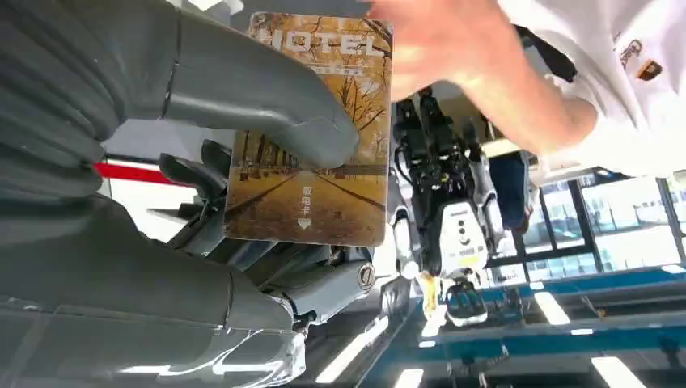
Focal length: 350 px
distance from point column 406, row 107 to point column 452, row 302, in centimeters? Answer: 114.8
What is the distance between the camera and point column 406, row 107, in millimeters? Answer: 2046
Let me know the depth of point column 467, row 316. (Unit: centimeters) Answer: 186.8
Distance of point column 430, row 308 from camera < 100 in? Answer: yes
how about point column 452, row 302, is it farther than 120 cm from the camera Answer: yes
